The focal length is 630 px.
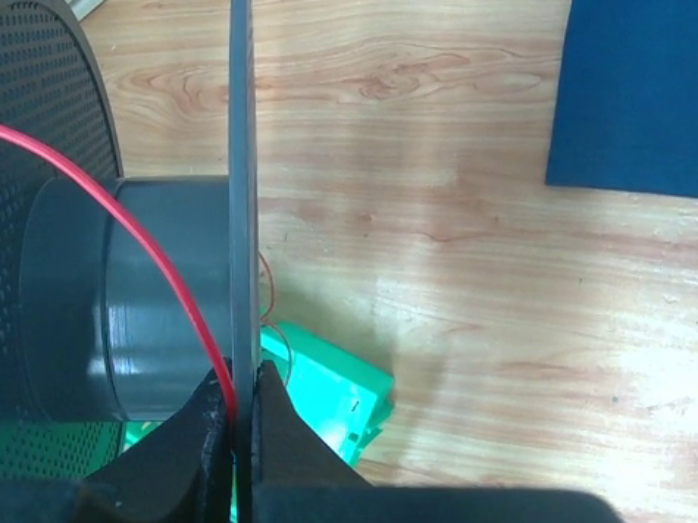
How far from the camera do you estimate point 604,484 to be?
1.462 feet

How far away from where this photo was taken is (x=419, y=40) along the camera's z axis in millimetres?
482

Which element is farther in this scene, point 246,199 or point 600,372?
point 600,372

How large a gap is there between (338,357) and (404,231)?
0.108 meters

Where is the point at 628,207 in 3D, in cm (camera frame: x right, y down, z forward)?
(17.9, -3.4, 43.6)

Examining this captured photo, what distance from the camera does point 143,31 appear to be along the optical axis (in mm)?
574

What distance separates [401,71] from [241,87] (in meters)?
0.385

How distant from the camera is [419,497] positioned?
1.31 inches

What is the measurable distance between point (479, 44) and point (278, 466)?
17.20 inches

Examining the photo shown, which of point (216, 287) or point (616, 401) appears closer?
point (216, 287)

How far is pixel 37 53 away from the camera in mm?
163

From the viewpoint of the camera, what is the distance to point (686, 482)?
0.428 m

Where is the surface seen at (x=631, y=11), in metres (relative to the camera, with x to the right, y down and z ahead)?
(0.173, -0.155, 0.420)

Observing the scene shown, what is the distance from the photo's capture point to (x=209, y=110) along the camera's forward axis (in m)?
0.550

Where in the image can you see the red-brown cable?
(96, 187)

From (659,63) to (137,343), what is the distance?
386mm

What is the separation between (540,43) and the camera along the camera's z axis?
1.482 ft

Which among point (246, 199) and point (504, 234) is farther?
point (504, 234)
